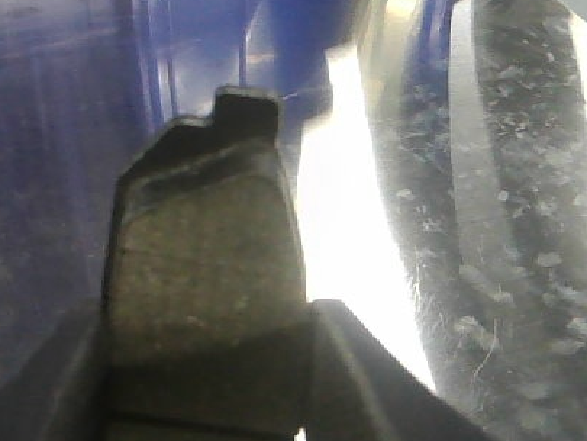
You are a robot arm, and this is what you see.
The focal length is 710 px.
Between the spot at pixel (584, 322) and the spot at pixel (360, 106), the one lying at greater depth is the spot at pixel (360, 106).
From the spot at pixel (457, 424) to the spot at pixel (260, 279) it is 4 centimeters.
From where the picture was taken, the spot at pixel (406, 74) is about 55 centimeters away.
The distance between the lens and the spot at pixel (396, 389) is 9 centimeters.
From the camera's viewpoint, the closer of the spot at pixel (457, 424) and the spot at pixel (260, 279) is the spot at pixel (457, 424).
The z-distance from the camera to the spot at pixel (451, 324) is 40 centimeters.
